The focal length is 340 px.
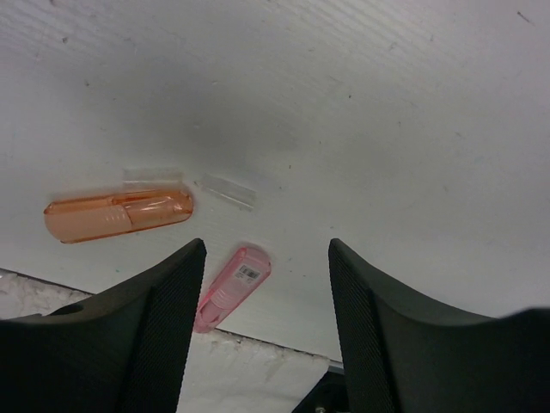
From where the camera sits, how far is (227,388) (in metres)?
0.294

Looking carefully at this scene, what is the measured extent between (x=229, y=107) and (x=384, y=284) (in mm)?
128

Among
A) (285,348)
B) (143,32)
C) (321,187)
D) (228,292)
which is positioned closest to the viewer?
(143,32)

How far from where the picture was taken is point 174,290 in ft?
0.339

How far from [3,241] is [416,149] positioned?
264 mm

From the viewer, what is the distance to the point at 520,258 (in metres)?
0.251

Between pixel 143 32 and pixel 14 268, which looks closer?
pixel 143 32

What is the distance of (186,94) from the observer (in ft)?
0.573

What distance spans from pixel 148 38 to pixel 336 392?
0.315m

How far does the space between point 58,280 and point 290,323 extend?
6.74 inches

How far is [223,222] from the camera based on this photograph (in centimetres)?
21.5

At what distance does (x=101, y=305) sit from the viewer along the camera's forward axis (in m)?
0.074

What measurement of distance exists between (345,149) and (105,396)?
167 millimetres

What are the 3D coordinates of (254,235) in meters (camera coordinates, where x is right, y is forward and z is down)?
(-0.017, 0.222, 0.017)

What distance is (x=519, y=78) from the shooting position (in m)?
0.183

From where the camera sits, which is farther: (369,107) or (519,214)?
(519,214)

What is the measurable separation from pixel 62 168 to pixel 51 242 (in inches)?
2.18

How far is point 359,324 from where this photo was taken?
9.7 cm

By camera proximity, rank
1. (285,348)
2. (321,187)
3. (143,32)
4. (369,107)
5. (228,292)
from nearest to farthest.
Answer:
(143,32) → (369,107) → (321,187) → (228,292) → (285,348)

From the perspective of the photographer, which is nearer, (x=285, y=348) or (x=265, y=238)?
(x=265, y=238)

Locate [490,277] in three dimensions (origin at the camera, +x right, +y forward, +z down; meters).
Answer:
(0.164, 0.259, 0.053)

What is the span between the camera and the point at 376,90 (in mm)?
181

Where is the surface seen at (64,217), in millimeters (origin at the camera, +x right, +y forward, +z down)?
(-124, 191, 5)
